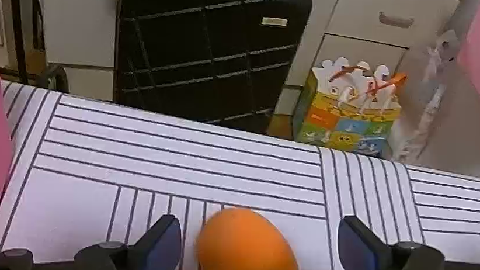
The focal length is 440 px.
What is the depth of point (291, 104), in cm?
122.1
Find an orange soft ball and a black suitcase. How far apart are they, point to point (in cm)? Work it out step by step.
Orange soft ball: at (239, 248), depth ≈ 19.3 cm
Black suitcase: at (207, 42), depth ≈ 76.4 cm
Offset in the image plane ≈ 21.4 cm
Depth offset = 76.4 - 19.3 = 57.1 cm
Straight-line distance = √(offset in the image plane² + depth offset²) = √(21.4² + 57.1²) = 61.0 cm
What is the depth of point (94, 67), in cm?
102.7
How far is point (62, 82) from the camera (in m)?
1.025
